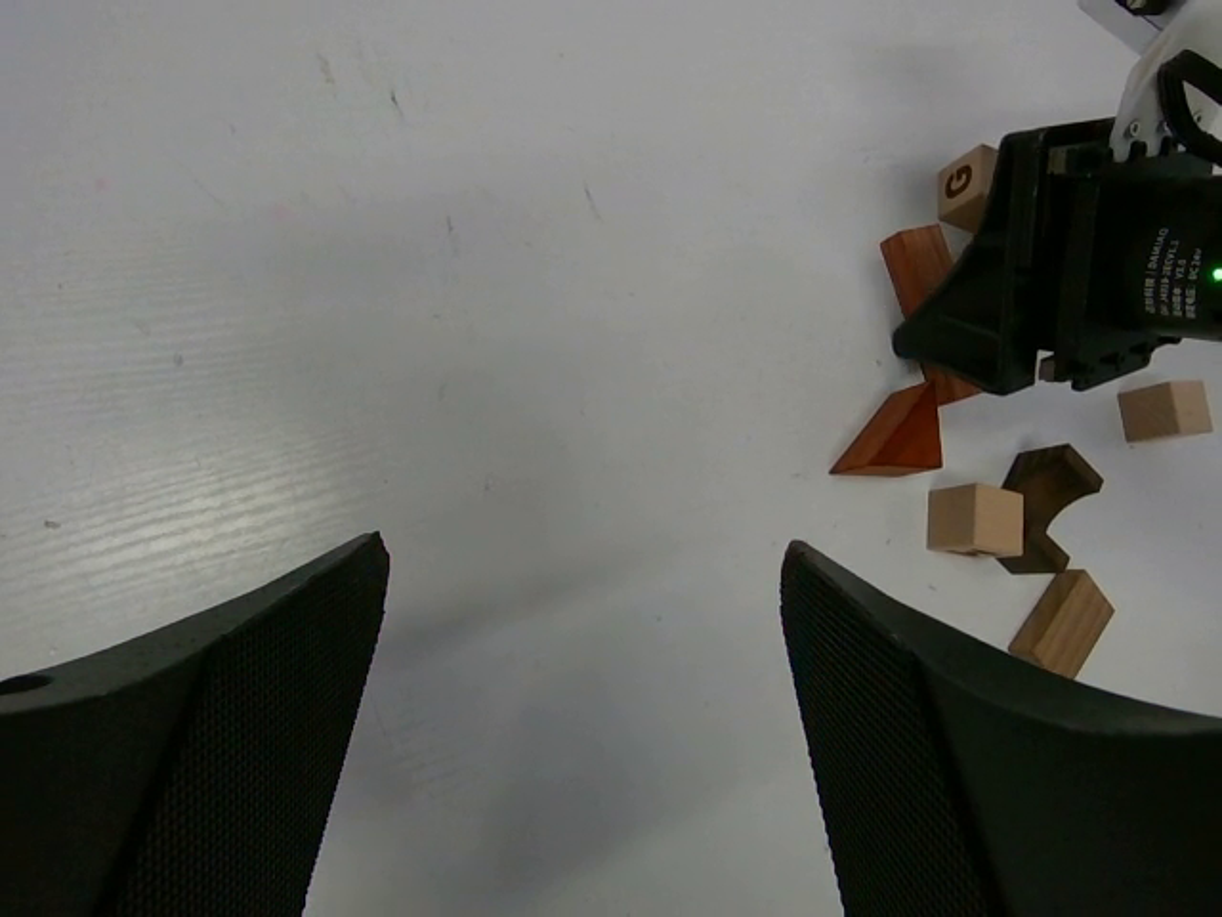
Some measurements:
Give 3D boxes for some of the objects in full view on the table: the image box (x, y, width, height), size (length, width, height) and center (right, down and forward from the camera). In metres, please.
1. wooden cube block: [928, 483, 95, 75], [0.031, 0.028, 0.030], [0.171, 0.031, 0.355] m

